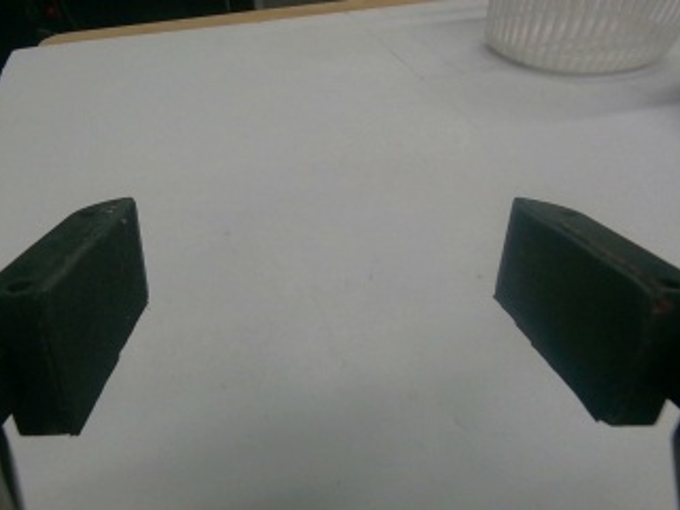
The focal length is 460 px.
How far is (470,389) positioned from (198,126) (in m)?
0.201

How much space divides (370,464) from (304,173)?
0.467 ft

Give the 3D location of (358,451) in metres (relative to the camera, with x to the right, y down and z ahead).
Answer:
(0.005, 0.055, 0.130)

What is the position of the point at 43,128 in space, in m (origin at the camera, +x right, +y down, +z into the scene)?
(-0.173, -0.074, 0.254)

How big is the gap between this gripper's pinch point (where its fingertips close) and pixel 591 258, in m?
0.054

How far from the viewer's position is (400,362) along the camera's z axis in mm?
152

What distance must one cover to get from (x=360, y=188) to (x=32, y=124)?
199mm

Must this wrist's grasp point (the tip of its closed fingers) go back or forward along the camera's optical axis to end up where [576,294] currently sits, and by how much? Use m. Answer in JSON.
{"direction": "back", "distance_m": 0.021}

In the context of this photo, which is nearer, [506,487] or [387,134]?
[506,487]

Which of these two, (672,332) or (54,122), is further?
(54,122)

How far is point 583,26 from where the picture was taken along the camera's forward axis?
0.965ft

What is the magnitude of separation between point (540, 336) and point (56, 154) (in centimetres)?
24.7

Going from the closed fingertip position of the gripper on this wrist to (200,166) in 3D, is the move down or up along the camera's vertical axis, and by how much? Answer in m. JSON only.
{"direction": "up", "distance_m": 0.040}

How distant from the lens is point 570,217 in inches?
3.75

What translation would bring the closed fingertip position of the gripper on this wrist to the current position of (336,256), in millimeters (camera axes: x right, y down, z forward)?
(3, 5, 79)

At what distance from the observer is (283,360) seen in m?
0.150

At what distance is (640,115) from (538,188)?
110 mm

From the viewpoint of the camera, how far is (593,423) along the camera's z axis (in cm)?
14.0

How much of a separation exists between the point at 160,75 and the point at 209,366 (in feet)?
0.791

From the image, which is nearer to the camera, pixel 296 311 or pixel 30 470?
pixel 30 470

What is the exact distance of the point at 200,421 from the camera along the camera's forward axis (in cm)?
13.2

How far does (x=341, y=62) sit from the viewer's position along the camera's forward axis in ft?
1.078

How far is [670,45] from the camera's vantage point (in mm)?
323

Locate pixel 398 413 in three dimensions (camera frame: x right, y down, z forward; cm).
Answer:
(1.7, 4.7, 13.9)

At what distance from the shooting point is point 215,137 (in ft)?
0.823

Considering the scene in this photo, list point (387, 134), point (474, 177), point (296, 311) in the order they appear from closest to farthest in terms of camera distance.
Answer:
point (296, 311) < point (474, 177) < point (387, 134)

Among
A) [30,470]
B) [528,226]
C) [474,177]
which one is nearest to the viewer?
[528,226]
